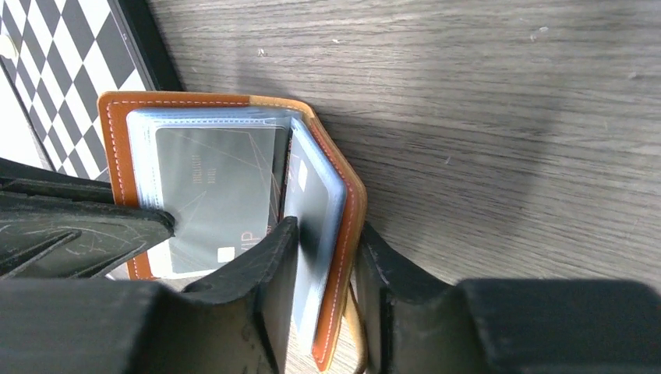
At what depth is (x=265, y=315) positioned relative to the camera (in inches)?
2.72

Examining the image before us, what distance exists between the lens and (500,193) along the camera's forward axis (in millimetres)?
117

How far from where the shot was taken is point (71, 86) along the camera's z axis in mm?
273

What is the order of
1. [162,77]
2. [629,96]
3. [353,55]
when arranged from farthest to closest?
[162,77] > [353,55] > [629,96]

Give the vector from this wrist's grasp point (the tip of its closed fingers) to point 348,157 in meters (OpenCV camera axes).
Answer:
(0.010, -0.031, 0.003)

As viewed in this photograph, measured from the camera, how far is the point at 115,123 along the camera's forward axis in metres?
0.13

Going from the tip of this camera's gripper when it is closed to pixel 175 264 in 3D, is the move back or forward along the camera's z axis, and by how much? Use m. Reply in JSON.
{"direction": "forward", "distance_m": 0.021}

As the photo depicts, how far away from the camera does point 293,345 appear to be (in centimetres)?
23.4

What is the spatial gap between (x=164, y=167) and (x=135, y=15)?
11.6 centimetres

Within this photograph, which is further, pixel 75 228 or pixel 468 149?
pixel 75 228

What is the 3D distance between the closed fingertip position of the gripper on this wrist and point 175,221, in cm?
7.1

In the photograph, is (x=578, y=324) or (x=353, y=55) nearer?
(x=578, y=324)

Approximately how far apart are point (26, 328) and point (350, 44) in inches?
5.10

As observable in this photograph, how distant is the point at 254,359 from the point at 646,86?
11.6 centimetres

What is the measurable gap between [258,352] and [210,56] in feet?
0.56

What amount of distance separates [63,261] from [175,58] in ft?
0.43

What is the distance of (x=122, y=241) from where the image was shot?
0.495 feet

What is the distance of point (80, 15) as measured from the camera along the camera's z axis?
0.22m

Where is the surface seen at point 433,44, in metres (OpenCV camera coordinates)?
(0.035, -0.049, 0.115)

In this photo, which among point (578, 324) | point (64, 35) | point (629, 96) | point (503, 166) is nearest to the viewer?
point (578, 324)

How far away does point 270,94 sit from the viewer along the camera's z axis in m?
0.17

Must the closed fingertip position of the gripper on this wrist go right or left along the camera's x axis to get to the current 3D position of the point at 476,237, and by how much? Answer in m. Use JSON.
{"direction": "right", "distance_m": 0.058}

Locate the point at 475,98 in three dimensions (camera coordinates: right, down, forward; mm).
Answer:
(48, -30, 113)

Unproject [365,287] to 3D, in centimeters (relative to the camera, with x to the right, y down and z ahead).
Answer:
(0.9, 2.5, 8.6)

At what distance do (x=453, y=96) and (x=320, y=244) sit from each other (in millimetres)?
70

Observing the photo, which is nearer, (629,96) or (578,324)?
(578,324)

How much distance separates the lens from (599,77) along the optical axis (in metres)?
0.09
